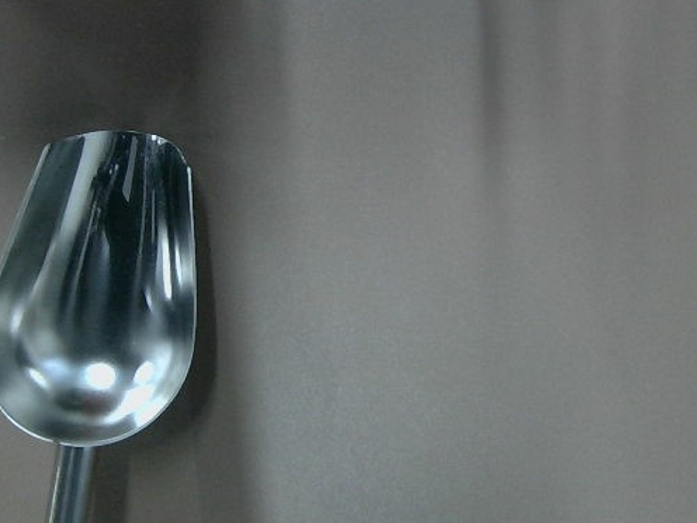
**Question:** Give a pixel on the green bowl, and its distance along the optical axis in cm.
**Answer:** not in view

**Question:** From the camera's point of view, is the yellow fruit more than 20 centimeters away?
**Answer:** no yellow fruit visible

